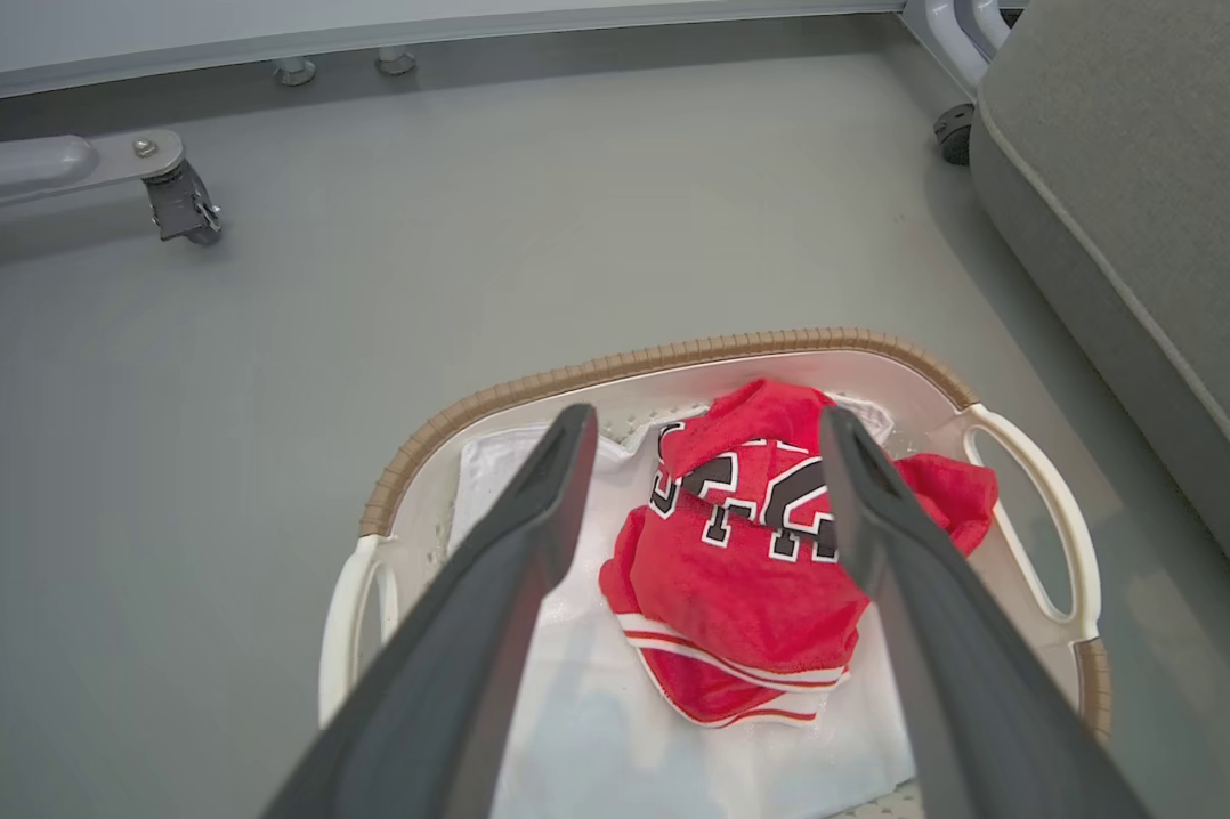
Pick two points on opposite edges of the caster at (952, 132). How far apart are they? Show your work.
Actual span: about 5.7 cm
Edges: (949, 162), (955, 106)
Span in pixels = sqrt((955 - 949)^2 + (162 - 106)^2) = 56 px
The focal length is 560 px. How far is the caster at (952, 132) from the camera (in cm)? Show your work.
Depth = focal length * actual span / span in pixels = 560 * 5.7 / 56 = 57.0 cm
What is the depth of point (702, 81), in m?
0.603
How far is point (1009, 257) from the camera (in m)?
0.546
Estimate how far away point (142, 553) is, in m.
0.331
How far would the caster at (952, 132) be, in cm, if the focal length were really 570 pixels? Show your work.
Depth = focal length * actual span / span in pixels = 570 * 5.7 / 56 = 58.0 cm
